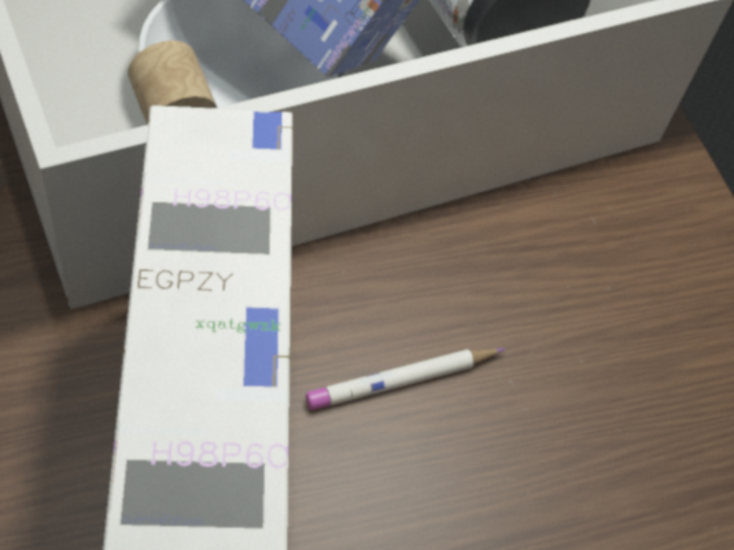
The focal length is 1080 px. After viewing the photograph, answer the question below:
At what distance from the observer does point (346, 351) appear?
58.3cm

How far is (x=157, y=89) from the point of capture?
0.57 meters

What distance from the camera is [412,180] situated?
2.013 ft

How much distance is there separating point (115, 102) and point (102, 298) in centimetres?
14.2

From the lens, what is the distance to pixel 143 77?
1.880 ft

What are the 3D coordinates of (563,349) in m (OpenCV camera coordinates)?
(0.108, 0.041, 0.600)

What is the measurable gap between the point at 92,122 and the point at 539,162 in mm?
271

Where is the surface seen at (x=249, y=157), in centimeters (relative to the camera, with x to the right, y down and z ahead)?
(-5.0, -5.0, 45.6)

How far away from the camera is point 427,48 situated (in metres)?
0.71

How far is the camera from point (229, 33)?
0.69 m

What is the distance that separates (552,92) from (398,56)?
0.14 metres

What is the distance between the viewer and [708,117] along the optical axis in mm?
1578

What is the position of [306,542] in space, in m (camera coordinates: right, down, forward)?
(-0.029, 0.130, 0.521)

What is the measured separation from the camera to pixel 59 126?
0.64 meters

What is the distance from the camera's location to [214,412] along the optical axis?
0.39 metres

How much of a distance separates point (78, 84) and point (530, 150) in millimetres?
279

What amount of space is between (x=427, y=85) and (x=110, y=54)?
23.8 cm
